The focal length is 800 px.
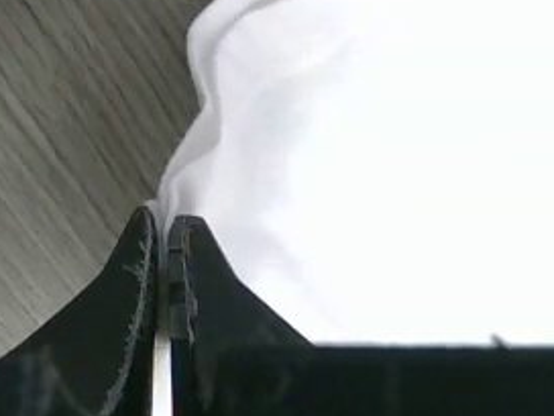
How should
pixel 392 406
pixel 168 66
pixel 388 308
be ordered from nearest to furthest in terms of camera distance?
1. pixel 392 406
2. pixel 168 66
3. pixel 388 308

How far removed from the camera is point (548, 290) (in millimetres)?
263

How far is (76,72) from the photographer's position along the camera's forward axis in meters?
0.193

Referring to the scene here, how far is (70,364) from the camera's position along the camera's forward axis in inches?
3.22

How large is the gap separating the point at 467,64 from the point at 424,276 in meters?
0.064

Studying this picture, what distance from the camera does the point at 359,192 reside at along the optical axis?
0.226m

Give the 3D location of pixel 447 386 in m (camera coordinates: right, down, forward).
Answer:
(0.007, 0.008, 0.036)

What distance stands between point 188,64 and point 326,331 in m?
0.091

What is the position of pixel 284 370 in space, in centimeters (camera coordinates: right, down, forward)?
(0.0, 0.7, 3.6)

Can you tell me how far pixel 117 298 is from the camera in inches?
4.06

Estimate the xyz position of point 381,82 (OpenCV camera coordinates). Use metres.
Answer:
(0.028, -0.034, 0.216)

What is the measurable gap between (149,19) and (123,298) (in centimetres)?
10.9

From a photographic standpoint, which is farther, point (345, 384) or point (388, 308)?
point (388, 308)

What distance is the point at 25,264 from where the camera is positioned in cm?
20.6

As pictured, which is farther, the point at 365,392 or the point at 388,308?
the point at 388,308

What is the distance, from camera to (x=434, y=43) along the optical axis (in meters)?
0.217

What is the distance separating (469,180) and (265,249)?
63 millimetres

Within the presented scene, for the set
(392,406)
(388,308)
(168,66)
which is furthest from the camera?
(388,308)

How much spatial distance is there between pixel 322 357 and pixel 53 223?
179 millimetres

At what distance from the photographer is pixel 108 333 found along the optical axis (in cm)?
9.1

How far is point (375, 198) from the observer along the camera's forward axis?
0.229m

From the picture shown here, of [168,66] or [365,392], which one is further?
[168,66]
